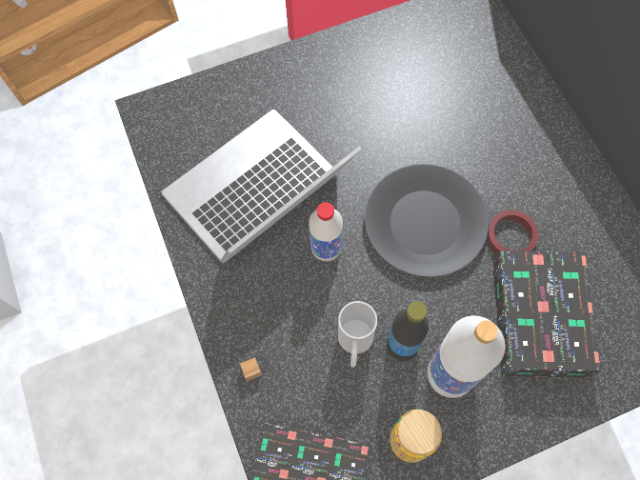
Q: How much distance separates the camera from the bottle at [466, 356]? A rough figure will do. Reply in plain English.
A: Along the camera's viewing axis, the bottle at [466, 356] is 1.0 m out.
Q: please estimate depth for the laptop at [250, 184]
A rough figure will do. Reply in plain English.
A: The laptop at [250, 184] is at a depth of 1.4 m.
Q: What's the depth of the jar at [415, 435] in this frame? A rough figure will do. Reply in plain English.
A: The camera depth at the jar at [415, 435] is 1.1 m.
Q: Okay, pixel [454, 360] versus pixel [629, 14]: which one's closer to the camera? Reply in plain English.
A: From the camera's viewpoint, the closer of pixel [454, 360] and pixel [629, 14] is pixel [454, 360].
